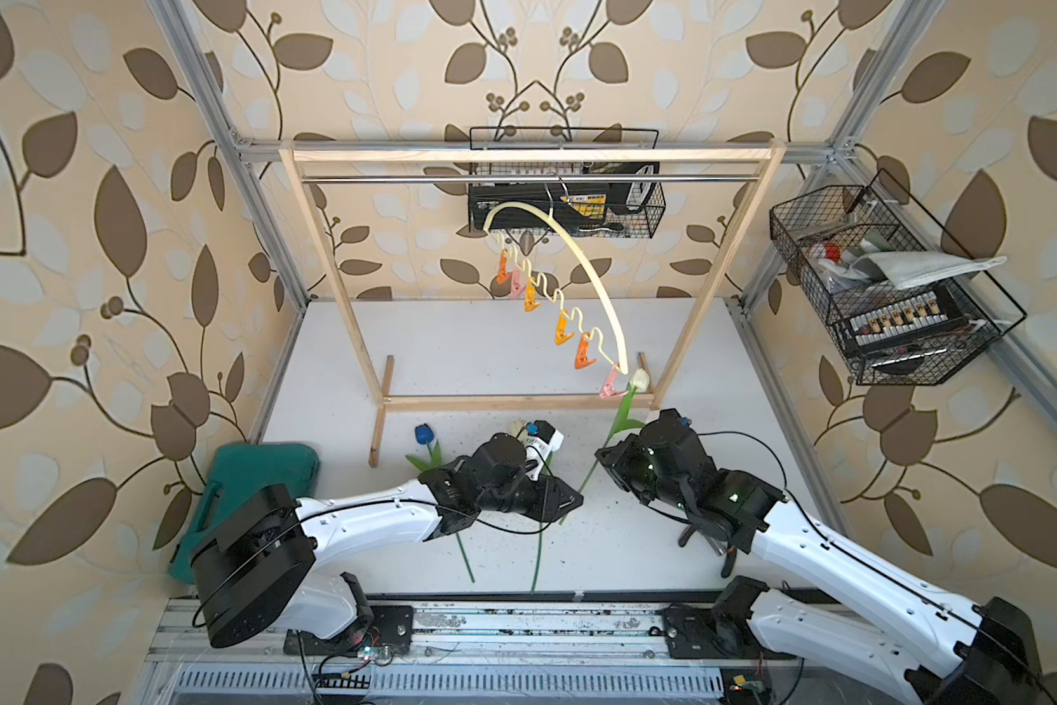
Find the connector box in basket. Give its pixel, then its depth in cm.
(866, 327), 70.9 cm
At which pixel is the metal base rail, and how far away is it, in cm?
(476, 630), 76.7 cm
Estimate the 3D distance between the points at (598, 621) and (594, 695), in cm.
10.0
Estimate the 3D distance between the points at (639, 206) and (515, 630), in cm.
80.2
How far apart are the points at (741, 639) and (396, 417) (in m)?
0.711
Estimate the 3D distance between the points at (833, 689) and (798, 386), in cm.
59.4
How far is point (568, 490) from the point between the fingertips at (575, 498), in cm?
4.6
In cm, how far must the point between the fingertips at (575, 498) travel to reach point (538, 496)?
10.4
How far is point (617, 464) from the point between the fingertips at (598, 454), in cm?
11.1
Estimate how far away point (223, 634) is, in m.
0.421
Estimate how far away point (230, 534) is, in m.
0.456
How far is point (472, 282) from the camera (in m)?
1.227
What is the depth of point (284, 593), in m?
0.431
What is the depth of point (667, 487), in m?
0.625
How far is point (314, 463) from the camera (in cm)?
91.5
